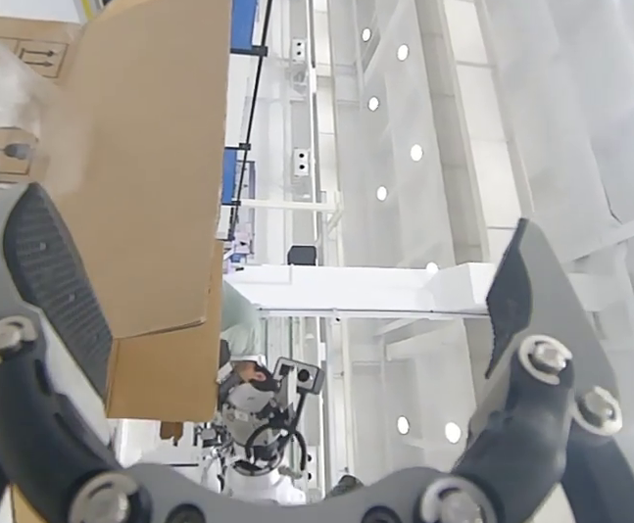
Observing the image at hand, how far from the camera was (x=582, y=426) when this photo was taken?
0.084 m

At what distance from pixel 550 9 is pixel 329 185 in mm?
3822

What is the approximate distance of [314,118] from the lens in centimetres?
748.4

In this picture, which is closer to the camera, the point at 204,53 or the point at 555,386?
the point at 555,386

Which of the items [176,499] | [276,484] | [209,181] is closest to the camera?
[176,499]

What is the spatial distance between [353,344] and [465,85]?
399.3 cm

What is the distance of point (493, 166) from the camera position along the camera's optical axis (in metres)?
5.751

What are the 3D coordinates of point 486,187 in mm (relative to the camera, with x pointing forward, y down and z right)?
(5685, -893, 2030)

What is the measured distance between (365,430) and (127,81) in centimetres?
725.3

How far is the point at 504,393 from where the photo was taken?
0.283 ft

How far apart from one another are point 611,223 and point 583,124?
1091 mm

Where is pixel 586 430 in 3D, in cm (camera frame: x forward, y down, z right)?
(8.4, 2.8, 4.5)

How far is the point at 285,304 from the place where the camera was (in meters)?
5.758

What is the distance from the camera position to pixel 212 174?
0.234 meters

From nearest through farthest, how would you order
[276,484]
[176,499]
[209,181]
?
[176,499]
[209,181]
[276,484]

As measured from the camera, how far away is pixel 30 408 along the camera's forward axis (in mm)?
71

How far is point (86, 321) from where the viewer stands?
10.4cm

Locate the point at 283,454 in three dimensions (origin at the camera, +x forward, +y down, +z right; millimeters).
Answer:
(620, 242, -42)

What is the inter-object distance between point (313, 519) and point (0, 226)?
0.076 metres

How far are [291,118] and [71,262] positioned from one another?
7.680 metres

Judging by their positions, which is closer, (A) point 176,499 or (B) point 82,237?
(A) point 176,499

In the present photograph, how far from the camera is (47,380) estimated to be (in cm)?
7.7

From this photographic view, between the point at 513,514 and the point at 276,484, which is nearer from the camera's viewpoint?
the point at 513,514
